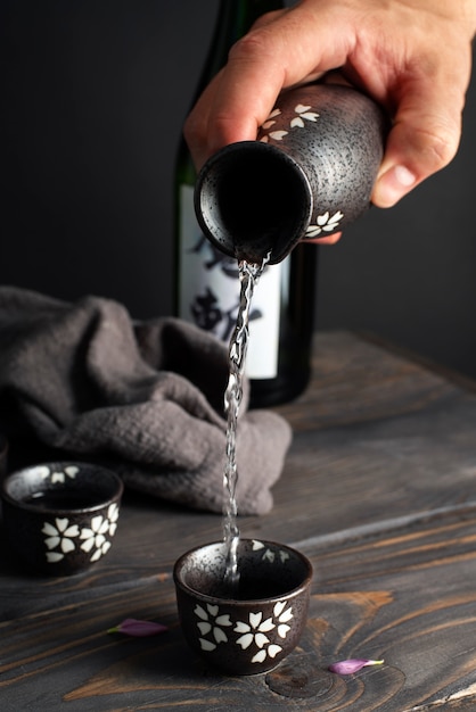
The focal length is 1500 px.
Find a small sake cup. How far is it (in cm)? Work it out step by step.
Location: (248, 606)
Edge pixels: (180, 621), (310, 587)
Apparent size = √((310 - 180)² + (621 - 587)²) = 134 px
Actual size ≈ 4.9 cm
Distance = focal length × actual size / apparent size = 1500 × 4.9 / 134 = 54.9 cm
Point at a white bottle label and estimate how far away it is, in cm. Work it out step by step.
Location: (222, 295)
Edge pixels: (181, 185), (277, 372)
Apparent size = √((277 - 181)² + (372 - 185)²) = 210 px
Actual size ≈ 11.9 cm
Distance = focal length × actual size / apparent size = 1500 × 11.9 / 210 = 85.0 cm
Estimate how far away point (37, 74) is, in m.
1.020
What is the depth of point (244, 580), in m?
0.575
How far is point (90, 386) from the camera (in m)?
0.763
